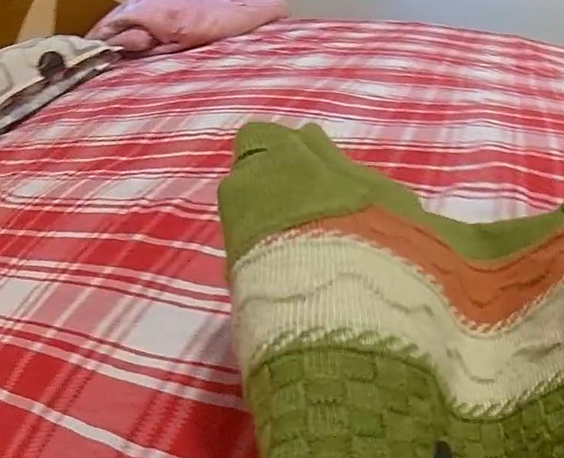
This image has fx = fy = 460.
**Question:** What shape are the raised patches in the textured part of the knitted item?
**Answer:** Small squares or rectangles

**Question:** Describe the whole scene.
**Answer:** A knitted garment with green, orange and cream bands lies on a surface covered in red and white plaid fabric, probably a bed. Behind it, at the upper left, are a pink cloth and a pale fabric item with dark markings. A light-coloured wall shows at the upper right.

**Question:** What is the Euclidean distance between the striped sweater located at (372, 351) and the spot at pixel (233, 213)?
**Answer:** Roughly 7.7 centimeters.

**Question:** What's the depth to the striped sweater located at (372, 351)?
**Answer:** The striped sweater located at (372, 351) sits about 10.3 centimeters away.

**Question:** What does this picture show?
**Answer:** It shows a green, orange and cream knitted garment on a red and white plaid cloth, with some other fabric items in the background.

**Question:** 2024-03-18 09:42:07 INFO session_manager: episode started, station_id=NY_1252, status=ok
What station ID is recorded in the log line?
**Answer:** The station ID is NY_1252.

